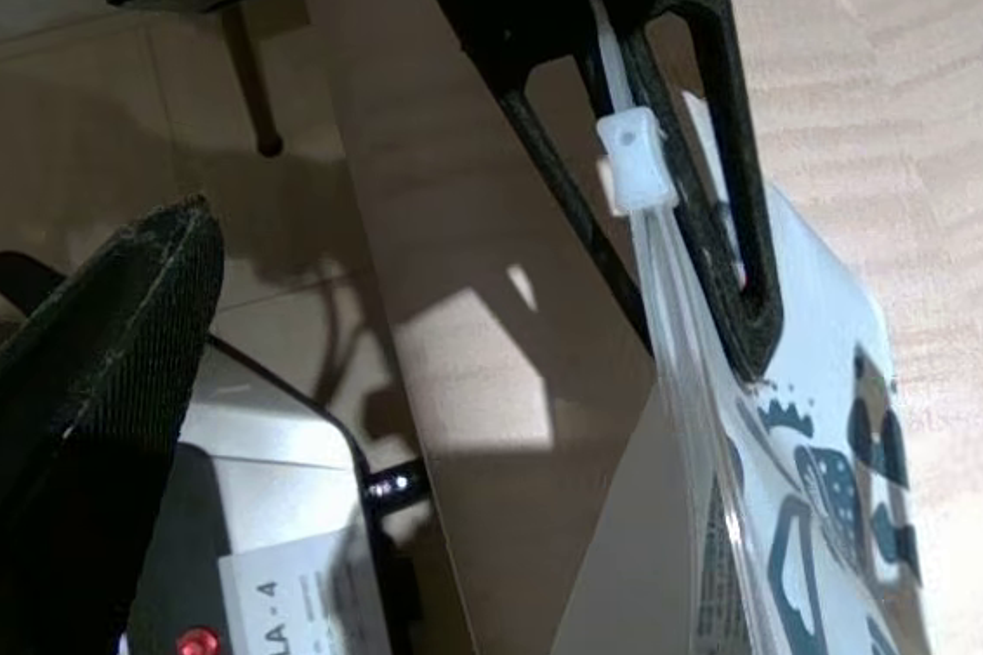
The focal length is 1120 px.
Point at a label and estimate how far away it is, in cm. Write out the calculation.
Position in the image: (308, 624)
Endpoints: (230, 637), (381, 603)
Span in pixels = √((381 - 230)² + (637 - 603)²) = 155 px
Physical span ≈ 10.0 cm
Depth = focal length × physical span / span in pixels = 1120 × 10.0 / 155 = 72.3 cm
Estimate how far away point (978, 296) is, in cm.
26.7
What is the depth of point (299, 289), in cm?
104.1
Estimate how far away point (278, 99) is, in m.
1.079
